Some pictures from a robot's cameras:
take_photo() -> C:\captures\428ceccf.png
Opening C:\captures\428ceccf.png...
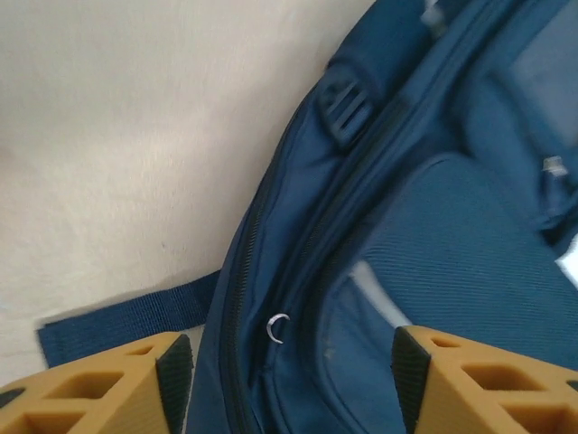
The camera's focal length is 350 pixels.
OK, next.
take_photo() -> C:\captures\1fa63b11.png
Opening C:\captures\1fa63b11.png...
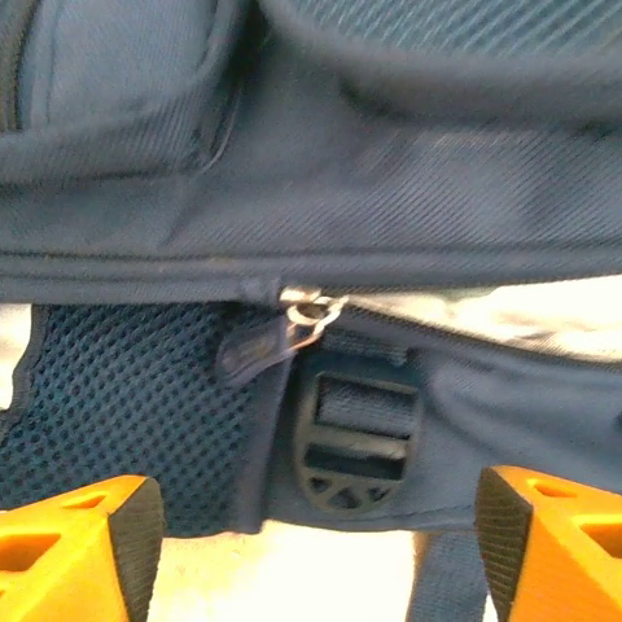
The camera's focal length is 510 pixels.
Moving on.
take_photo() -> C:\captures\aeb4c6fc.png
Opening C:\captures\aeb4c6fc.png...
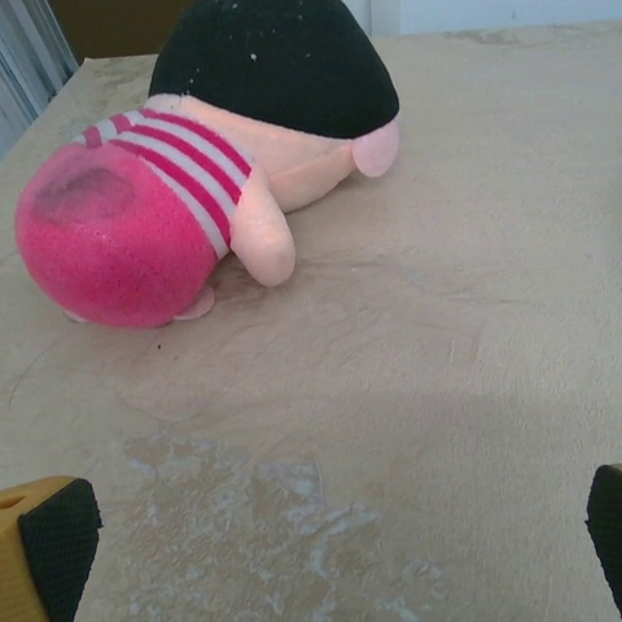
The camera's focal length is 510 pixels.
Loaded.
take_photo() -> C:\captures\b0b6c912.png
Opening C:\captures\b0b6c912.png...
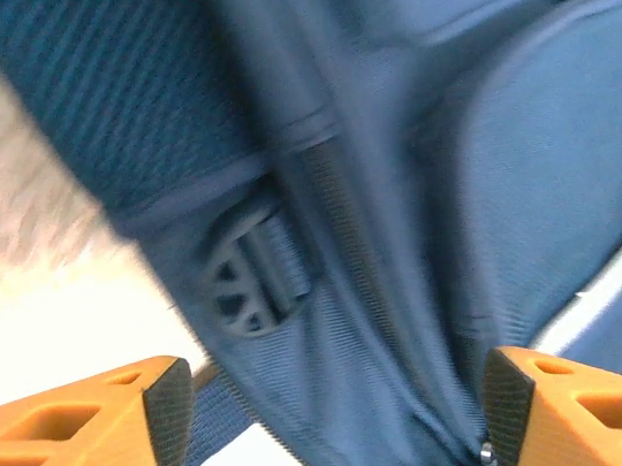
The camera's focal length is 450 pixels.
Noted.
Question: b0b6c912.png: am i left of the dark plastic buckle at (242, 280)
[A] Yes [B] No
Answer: [B] No

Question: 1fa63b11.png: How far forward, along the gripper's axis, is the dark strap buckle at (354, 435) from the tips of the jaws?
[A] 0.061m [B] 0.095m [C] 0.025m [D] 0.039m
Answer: [D] 0.039m

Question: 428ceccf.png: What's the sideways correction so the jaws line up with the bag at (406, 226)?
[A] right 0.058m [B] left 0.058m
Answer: [A] right 0.058m

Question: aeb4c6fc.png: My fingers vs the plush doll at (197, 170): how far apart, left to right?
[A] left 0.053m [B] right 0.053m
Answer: [A] left 0.053m

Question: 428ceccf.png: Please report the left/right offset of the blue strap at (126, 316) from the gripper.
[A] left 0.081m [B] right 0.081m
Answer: [A] left 0.081m

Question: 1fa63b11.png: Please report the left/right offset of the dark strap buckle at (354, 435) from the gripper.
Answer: right 0.011m

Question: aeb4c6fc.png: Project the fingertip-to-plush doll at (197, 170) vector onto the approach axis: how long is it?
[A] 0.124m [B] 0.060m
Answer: [A] 0.124m

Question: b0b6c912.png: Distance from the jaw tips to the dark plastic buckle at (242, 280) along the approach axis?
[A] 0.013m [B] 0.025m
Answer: [B] 0.025m

